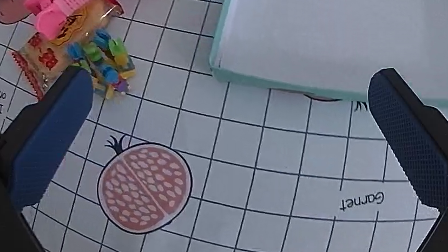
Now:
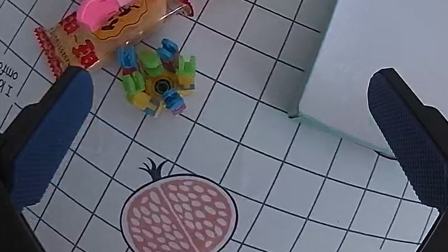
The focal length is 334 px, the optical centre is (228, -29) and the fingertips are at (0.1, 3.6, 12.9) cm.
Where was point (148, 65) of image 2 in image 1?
[88, 52]
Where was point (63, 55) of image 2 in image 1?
[33, 66]
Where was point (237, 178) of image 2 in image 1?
[184, 139]
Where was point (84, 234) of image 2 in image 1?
[72, 215]
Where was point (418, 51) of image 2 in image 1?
[335, 1]
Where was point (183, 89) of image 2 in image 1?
[123, 70]
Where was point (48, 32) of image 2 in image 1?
[21, 52]
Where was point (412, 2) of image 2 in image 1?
out of view
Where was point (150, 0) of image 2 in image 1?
[89, 8]
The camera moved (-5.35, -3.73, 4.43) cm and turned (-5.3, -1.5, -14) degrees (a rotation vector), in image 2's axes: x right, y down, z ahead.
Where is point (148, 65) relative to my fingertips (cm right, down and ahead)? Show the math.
Match in image 1: (88, 52)
Lens distortion: large, but it has little effect on this depth
Without the rotation = (88, 52) rotated by (5.3, 1.5, 14) degrees = (89, -15)
Disparity in y = -15 − 65 = -80 px
Pixels from centre = -15 − (-29) = 14 px
Depth = (focal length × move down − pixels from centre × move ahead) ÷ disparity = (334 × (-3.73) − 14 × 4.43) ÷ (-80) = (-1245.82 − 62.02) ÷ (-80) = -1307.84 ÷ (-80) = 16.3 cm
Right of the camera ≈ -4.1 cm
Down from the camera ≈ 4.8 cm
Offset = (right, down, depth) − fingertips = (-4.1, 4.8, 16.3) − (0.1, 3.6, 12.9) = (-4.2, 1.2, 3.4) cm
Between the fingers? no
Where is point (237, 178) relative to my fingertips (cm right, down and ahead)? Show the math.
Match in image 1: (184, 139)
Lens distortion: too large to triangulate
Depth by eye ≈ 16.8 cm
Right of the camera ≈ 0.6 cm
Down from the camera ≈ 12.1 cm
Offset = (right, down, depth) − fingertips = (0.6, 12.1, 16.8) − (0.1, 3.6, 12.9) = (0.5, 8.5, 3.9) cm
Between the fingers? no
